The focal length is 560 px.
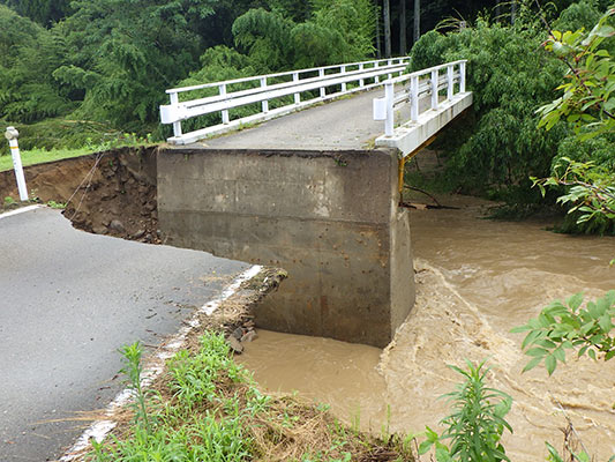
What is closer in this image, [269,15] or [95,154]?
[95,154]

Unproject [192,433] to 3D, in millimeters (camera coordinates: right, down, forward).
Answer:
(-781, 1370, 3823)

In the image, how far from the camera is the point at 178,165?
974cm

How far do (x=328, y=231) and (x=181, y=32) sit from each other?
1910 cm

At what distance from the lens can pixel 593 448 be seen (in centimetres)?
626

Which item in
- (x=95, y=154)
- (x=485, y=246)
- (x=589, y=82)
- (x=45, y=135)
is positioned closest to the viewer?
(x=589, y=82)

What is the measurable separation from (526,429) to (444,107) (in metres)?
6.66

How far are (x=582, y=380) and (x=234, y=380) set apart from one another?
5171 millimetres

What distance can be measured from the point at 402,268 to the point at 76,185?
6.08 metres

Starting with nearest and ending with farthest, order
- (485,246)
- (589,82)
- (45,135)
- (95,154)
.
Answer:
(589,82)
(95,154)
(485,246)
(45,135)

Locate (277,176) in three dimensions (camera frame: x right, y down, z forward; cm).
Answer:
(-47, -86, 885)

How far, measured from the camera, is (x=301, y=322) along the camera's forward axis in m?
9.18

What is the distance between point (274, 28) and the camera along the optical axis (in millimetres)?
22723

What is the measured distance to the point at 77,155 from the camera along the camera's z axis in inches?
435

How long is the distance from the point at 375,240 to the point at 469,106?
706 centimetres

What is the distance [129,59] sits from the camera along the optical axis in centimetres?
2221

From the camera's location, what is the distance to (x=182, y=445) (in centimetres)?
360

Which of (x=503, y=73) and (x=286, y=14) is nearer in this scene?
(x=503, y=73)

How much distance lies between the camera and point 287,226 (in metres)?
8.90

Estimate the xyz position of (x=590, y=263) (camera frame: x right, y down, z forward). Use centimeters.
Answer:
(568, 66, 1132)

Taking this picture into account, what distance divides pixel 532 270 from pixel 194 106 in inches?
284

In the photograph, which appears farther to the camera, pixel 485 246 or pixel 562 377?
pixel 485 246

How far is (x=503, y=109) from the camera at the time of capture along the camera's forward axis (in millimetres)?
13134
